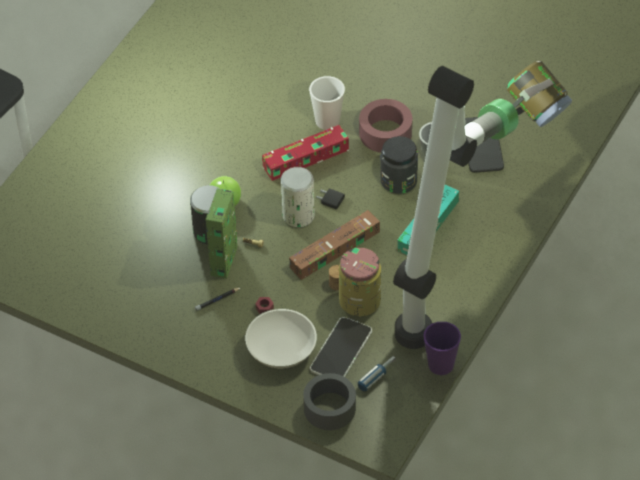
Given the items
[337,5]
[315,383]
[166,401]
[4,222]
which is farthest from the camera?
[166,401]

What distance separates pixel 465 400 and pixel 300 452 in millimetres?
421

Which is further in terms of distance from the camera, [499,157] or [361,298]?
[499,157]

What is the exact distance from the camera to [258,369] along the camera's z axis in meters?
4.422

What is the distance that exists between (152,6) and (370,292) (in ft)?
3.314

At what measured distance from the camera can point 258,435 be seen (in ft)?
17.463

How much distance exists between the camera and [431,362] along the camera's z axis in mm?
4378

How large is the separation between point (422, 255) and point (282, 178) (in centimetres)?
44.3

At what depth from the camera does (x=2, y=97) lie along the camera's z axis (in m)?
5.402

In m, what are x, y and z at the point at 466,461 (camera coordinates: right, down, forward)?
(0.345, 0.521, 5.266)

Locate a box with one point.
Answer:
[334, 244]

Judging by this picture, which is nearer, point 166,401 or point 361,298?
point 361,298

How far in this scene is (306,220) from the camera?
463.5cm

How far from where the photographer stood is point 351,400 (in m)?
4.312

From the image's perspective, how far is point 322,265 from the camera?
15.014 feet

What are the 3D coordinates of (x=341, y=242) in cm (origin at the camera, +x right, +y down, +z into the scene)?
(4.4, 0.5, 457.6)

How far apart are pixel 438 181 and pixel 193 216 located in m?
0.645

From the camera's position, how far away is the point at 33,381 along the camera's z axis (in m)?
5.434
